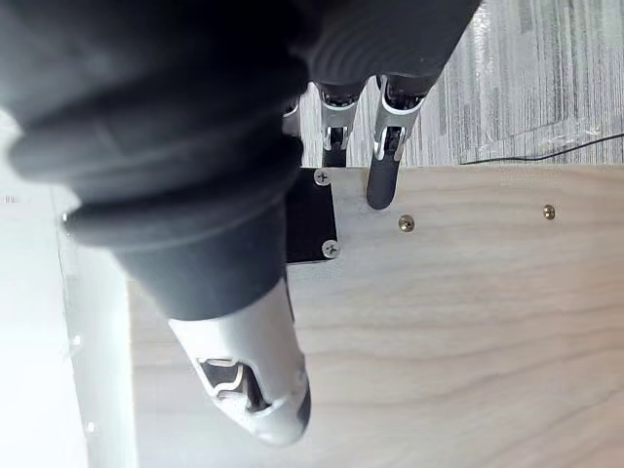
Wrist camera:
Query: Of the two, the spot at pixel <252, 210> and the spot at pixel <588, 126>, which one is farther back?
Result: The more distant is the spot at pixel <588, 126>.
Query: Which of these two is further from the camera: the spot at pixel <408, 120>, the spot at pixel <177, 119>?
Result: The spot at pixel <408, 120> is further.
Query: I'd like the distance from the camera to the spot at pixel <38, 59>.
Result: Looks like 1.5 in.
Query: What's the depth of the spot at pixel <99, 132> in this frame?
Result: Approximately 1.7 in.
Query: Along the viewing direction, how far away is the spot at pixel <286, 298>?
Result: Its depth is about 2.6 in.
